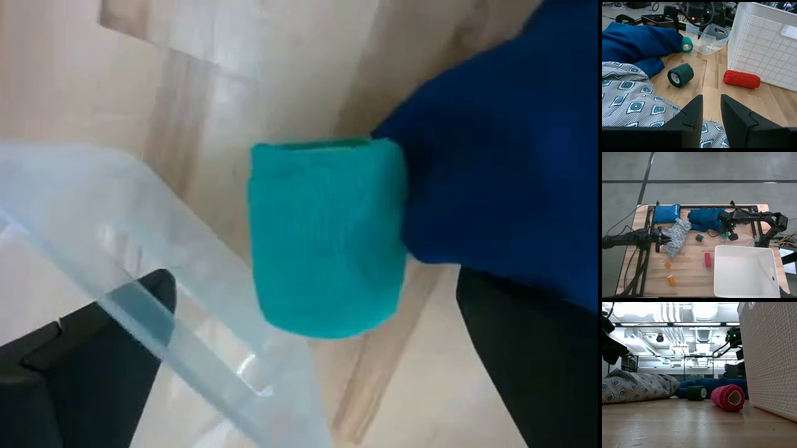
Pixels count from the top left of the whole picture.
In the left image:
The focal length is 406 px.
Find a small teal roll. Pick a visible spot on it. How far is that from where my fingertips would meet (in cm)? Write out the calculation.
Where the fingertips would meet: at (329, 290), depth ≈ 10.9 cm
Small teal roll: at (327, 236), depth ≈ 10.4 cm
Ahead = object depth - fingertip depth = 10.4 - 10.9 = -0.5 cm
Right of the fingertips ≈ -0.1 cm
Down from the fingertips ≈ -1.5 cm
Distance = sqrt(ahead^2 + right^2 + down^2) = sqrt((-0.5)^2 + (-0.1)^2 + (-1.5)^2) = 1.6 cm
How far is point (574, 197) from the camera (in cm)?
7.7
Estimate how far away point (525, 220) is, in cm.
8.2
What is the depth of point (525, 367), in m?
0.082
